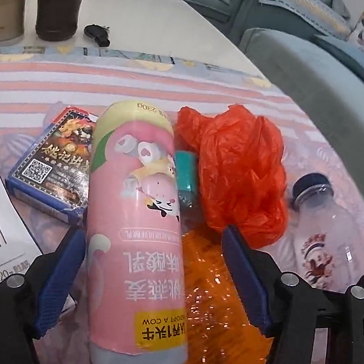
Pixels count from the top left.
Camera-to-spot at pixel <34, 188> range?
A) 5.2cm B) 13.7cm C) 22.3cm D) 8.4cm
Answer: B) 13.7cm
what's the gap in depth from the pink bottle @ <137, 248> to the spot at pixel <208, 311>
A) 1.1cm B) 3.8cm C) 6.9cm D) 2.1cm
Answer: B) 3.8cm
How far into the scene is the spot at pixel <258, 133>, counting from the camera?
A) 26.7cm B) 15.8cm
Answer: B) 15.8cm
